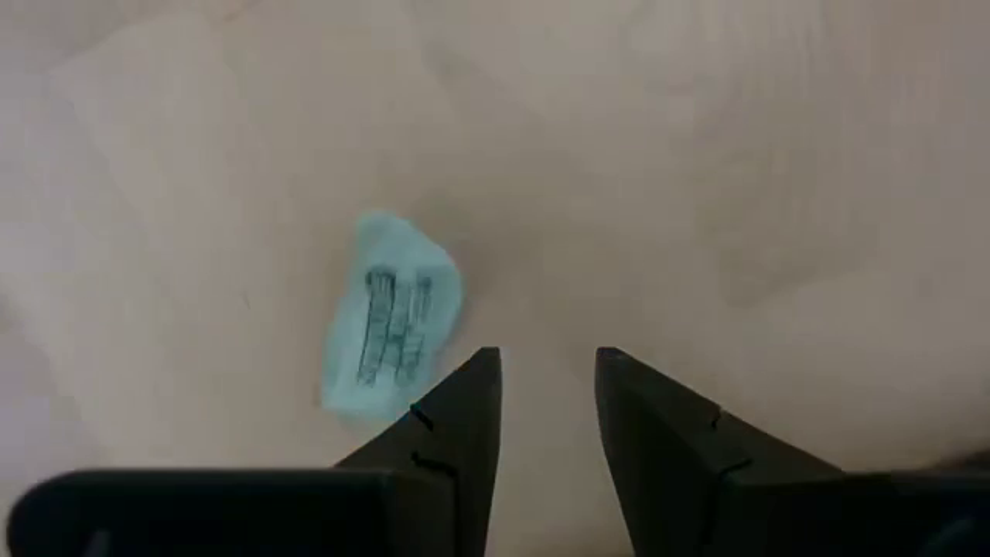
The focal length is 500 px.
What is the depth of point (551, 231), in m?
0.14
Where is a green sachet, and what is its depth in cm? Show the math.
Location: (392, 316)
Opposite edges: (368, 418), (419, 231)
Size in the image = √((419 − 368)² + (418 − 231)²) = 194 px
Actual size ≈ 5.7 cm
Distance = focal length × actual size ÷ size in the image = 500 × 5.7 ÷ 194 = 14.7 cm
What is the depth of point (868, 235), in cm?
13.1
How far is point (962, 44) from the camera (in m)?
0.12
